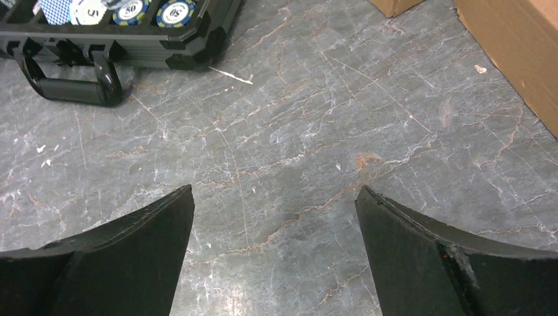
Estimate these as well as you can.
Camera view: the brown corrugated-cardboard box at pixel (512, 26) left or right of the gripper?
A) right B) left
A)
